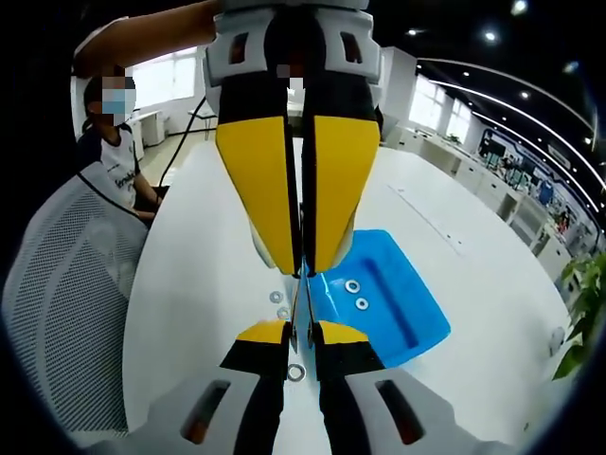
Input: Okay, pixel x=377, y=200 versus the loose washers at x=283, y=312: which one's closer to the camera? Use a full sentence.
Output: Pixel x=377, y=200 and the loose washers at x=283, y=312 differ in depth, and the closer of them is the loose washers at x=283, y=312.
